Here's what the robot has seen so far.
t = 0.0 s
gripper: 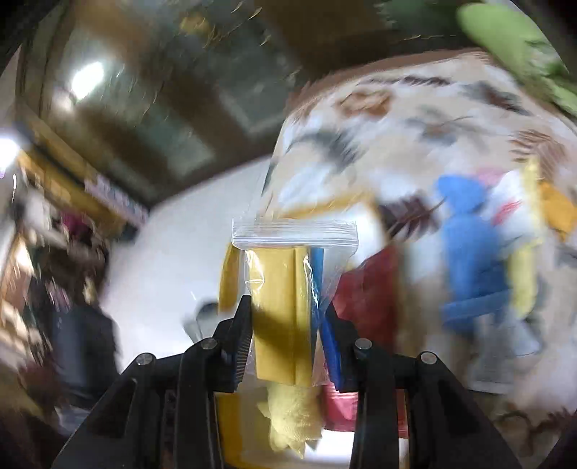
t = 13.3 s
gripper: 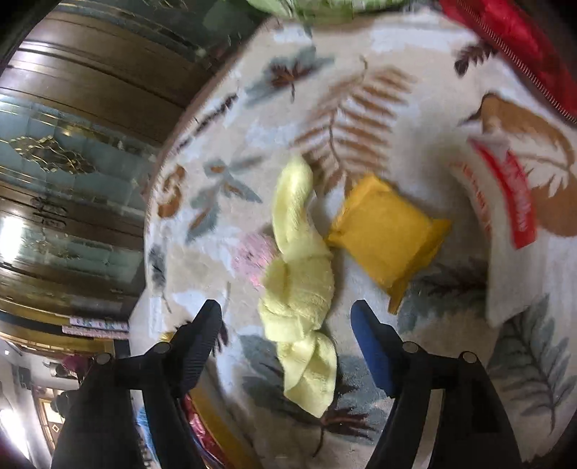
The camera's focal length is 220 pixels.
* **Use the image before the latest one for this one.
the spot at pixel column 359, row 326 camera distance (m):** 0.160
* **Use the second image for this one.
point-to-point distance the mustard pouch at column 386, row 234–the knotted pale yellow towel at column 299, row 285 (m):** 0.064
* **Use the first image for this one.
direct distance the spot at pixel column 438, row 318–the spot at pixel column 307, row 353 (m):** 0.141
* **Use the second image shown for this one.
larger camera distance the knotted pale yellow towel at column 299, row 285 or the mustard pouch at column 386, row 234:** knotted pale yellow towel
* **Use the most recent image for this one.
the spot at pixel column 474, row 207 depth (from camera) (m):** 0.102
